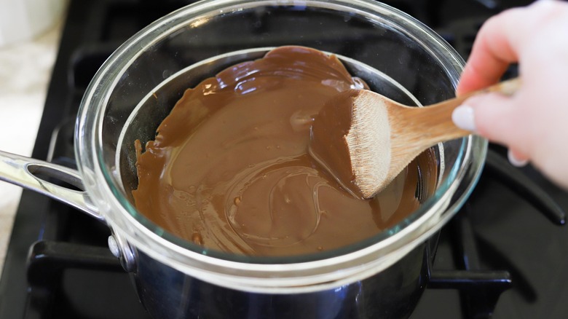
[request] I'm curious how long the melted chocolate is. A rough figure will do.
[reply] 161 mm
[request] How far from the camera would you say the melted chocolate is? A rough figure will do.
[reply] 493 mm
